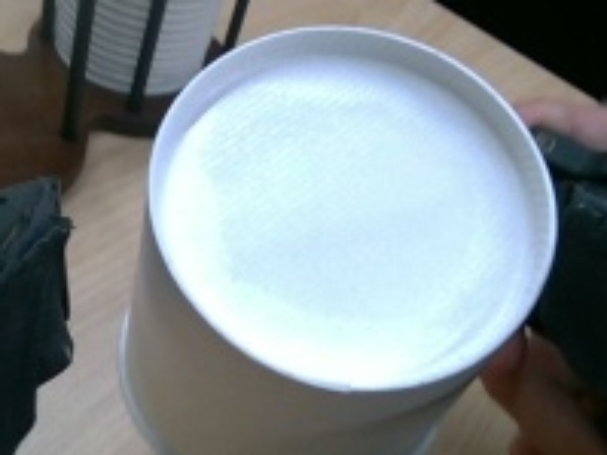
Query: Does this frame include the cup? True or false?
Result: True.
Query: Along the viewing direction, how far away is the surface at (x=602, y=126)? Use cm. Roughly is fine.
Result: 19 cm.
